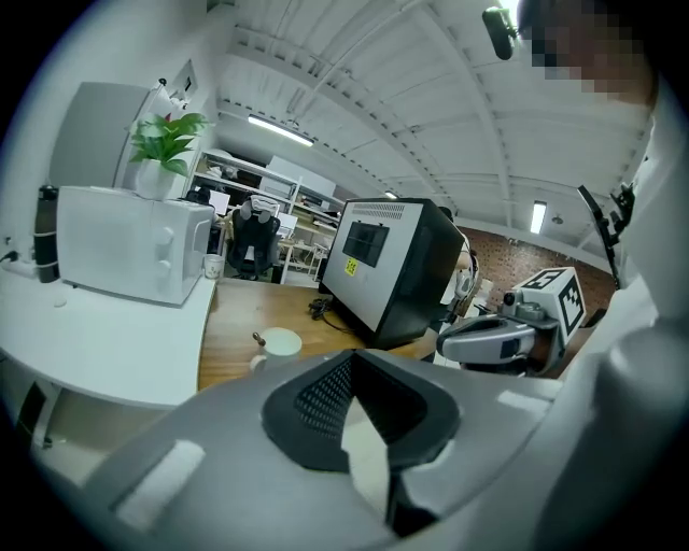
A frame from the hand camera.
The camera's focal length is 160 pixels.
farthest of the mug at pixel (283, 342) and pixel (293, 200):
pixel (293, 200)
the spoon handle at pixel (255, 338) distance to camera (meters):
0.25
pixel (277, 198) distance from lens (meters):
2.70
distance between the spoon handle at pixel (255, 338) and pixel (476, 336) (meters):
0.32
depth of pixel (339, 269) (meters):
0.66
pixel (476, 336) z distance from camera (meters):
0.14
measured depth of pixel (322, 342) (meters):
0.47
